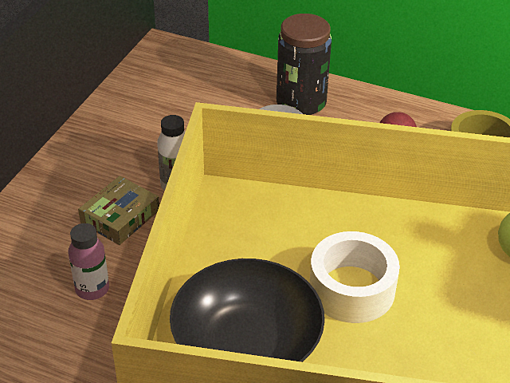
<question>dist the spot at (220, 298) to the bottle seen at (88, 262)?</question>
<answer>0.162 metres</answer>
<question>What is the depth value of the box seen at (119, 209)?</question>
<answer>1.199 metres</answer>
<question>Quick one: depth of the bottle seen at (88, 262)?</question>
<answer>1.078 metres</answer>
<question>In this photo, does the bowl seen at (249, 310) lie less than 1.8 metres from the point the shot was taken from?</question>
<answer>yes</answer>
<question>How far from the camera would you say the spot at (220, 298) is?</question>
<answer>1.106 metres</answer>
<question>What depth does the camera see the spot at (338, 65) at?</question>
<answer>1.778 metres</answer>
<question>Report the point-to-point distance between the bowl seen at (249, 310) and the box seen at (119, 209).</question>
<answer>0.227 metres</answer>
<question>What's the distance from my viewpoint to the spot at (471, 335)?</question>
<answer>1.086 metres</answer>
